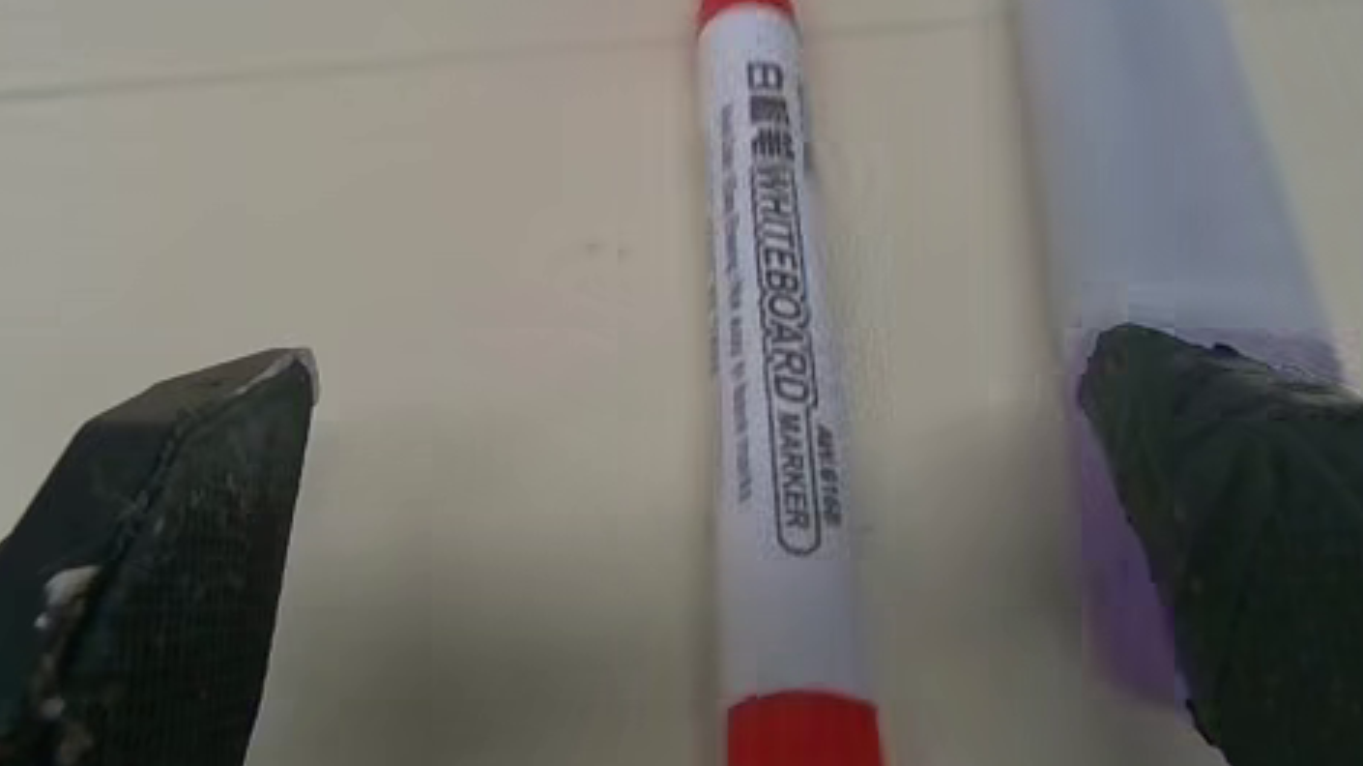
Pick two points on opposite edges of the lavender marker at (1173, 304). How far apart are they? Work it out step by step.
Physical span ~ 3.1 cm
Edges: (1047, 321), (1314, 286)
Span in pixels = sqrt((1314 - 1047)**2 + (321 - 286)**2) = 269 px
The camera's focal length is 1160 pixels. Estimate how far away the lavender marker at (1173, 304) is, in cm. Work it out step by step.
Distance from the camera = focal length * physical span / span in pixels = 1160 * 3.1 / 269 = 13.4 cm
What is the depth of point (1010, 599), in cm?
12.2
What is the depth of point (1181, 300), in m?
0.127
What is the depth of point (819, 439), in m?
0.121
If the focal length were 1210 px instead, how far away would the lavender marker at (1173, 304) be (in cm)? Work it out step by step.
Distance from the camera = focal length * physical span / span in pixels = 1210 * 3.1 / 269 = 13.9 cm
